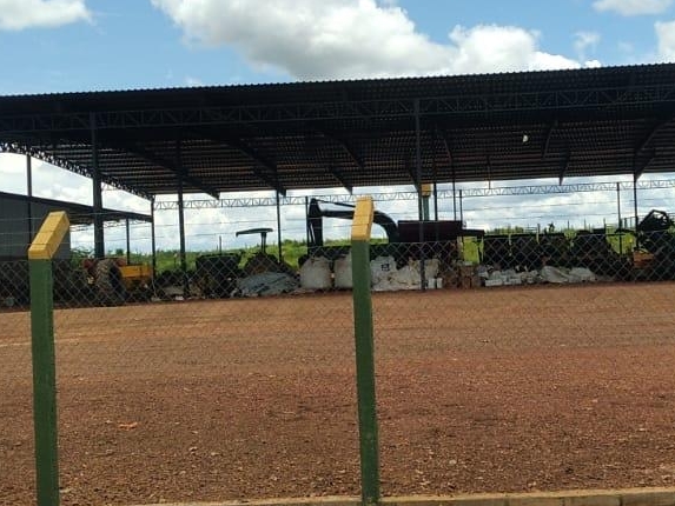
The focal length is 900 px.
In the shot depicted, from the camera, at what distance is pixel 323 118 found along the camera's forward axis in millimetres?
25284

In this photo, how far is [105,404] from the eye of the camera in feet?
26.3

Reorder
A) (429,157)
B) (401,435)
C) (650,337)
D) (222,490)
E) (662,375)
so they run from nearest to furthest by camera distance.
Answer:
(222,490), (401,435), (662,375), (650,337), (429,157)

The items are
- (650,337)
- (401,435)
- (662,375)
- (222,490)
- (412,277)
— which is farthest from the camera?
(412,277)

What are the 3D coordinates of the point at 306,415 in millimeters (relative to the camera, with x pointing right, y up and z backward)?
(-227, -1265, -7076)

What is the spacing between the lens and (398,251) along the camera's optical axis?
81.6ft

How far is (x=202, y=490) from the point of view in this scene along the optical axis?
513cm

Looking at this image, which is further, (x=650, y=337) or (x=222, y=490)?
(x=650, y=337)

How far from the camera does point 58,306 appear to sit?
2062cm

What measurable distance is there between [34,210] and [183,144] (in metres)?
9.94

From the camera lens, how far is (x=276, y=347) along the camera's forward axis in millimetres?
12253

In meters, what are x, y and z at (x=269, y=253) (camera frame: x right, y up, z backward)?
(-2.28, -0.02, -31.21)

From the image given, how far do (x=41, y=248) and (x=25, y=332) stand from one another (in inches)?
490

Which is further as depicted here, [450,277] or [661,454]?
[450,277]

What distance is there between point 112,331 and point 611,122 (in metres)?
19.1

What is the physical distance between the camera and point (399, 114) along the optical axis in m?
26.2

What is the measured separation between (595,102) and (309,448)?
20.7 m

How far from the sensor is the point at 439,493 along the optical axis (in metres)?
4.72

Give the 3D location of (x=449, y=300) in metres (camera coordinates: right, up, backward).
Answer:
(2.30, -0.98, -18.39)

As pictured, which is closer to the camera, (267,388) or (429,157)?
(267,388)

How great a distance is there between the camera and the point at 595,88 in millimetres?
24463

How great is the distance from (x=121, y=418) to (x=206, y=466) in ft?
6.21

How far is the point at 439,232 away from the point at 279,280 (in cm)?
503
